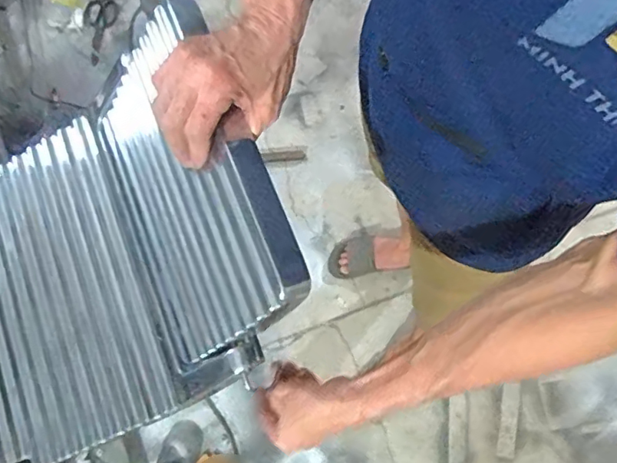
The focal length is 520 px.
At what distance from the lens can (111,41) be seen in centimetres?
173.8

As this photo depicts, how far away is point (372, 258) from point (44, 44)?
1247 mm

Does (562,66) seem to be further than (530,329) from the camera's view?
No

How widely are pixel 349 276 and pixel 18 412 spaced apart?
0.94 metres

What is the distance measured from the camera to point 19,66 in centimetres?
165.5

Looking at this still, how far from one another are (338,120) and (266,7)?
1.14m

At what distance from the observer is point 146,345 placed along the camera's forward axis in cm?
58.3

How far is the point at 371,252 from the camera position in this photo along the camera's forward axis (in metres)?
1.46

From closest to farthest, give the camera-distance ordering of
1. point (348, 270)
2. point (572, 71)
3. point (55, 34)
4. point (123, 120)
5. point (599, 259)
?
point (572, 71), point (599, 259), point (123, 120), point (348, 270), point (55, 34)

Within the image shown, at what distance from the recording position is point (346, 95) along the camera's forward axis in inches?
62.43

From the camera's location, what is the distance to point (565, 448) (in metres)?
1.30

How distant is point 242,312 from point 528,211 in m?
0.27

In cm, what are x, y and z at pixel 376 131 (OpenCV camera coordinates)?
(7.4, -10.9, 57.3)

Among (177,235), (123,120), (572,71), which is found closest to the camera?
(572,71)

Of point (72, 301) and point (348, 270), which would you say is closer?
point (72, 301)

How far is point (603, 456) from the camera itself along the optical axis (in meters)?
1.29

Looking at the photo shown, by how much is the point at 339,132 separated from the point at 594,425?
1039 mm

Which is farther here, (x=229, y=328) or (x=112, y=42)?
(x=112, y=42)

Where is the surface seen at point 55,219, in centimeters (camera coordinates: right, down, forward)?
(-31.4, -1.4, 65.9)

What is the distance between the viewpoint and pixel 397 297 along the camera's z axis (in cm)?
145.5

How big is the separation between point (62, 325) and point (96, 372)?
0.07m

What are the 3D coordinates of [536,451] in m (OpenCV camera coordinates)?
(0.578, 0.559, 1.306)

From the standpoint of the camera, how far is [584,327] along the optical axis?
0.35m
